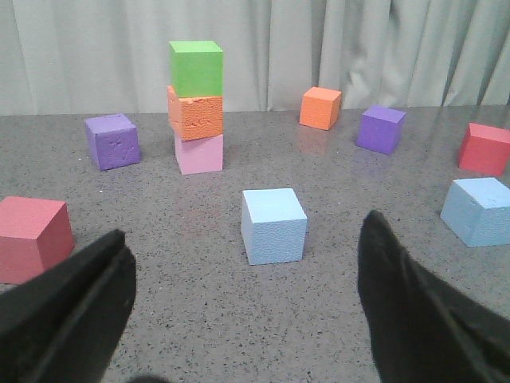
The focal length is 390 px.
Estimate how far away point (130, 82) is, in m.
0.741
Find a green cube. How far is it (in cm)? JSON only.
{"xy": [195, 60], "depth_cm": 49.7}
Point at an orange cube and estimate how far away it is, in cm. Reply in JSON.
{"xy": [321, 101], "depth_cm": 72.6}
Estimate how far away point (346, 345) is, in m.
0.346
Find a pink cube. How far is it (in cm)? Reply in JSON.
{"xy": [199, 155], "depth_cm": 57.0}
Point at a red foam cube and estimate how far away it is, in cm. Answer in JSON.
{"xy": [484, 153], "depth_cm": 62.5}
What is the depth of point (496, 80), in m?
0.900
